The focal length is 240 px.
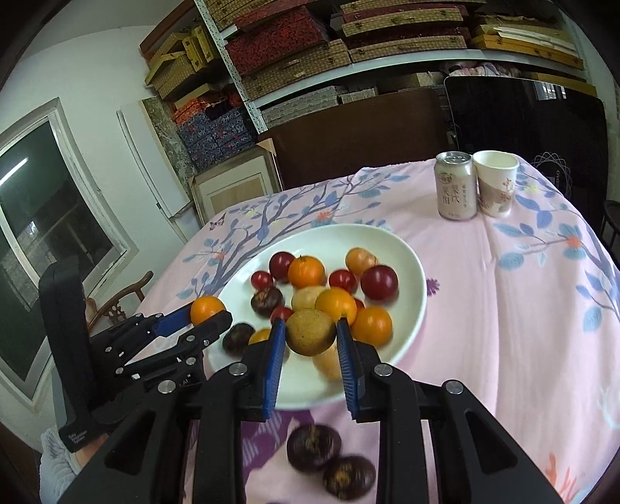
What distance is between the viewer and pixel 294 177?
3.811 ft

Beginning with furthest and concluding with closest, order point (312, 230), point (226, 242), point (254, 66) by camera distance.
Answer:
point (254, 66)
point (226, 242)
point (312, 230)

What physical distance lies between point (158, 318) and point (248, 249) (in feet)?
0.889

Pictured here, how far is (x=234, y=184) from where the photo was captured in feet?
4.095

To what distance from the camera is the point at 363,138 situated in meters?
0.950

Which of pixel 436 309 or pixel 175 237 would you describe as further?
pixel 175 237

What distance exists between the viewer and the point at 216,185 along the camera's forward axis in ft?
4.245

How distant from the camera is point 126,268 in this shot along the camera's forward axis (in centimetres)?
104.6

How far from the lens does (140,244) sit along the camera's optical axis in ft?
3.708

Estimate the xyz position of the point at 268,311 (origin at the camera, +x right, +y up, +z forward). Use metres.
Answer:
(-0.050, -0.055, 0.277)

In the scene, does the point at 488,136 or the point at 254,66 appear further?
the point at 254,66

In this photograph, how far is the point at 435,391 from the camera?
0.067 m

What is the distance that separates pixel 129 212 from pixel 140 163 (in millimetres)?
306

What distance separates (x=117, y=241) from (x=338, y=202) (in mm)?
1322

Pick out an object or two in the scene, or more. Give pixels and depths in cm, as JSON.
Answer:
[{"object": "plate", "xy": [403, 310], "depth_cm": 21.7}, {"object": "cup", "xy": [496, 182], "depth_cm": 23.3}, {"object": "brown-yellow round fruit", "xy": [310, 332], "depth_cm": 11.6}, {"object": "can", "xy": [455, 186], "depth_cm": 26.8}]

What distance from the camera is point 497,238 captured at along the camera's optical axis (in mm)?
240

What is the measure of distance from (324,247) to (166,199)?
136.9 cm

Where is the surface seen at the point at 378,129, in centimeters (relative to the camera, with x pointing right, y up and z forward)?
(29.7, 59.4, 90.1)
